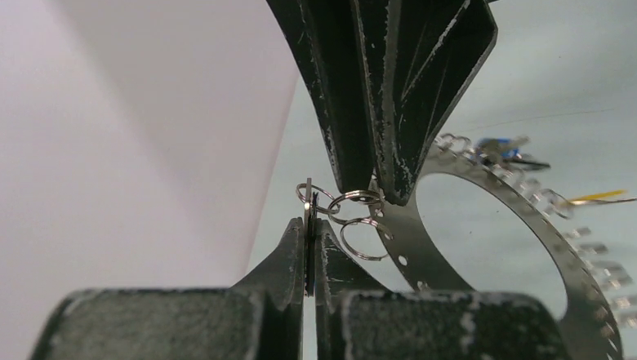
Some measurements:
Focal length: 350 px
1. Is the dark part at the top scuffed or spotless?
Scuffed, with worn edges
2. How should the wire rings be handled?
Grip them gently, since thin wire can bend.
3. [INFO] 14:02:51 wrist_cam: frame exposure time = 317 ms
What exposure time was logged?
317 ms
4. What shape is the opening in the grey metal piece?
It is a rounded, oval-like opening.
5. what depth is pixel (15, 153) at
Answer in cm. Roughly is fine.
54
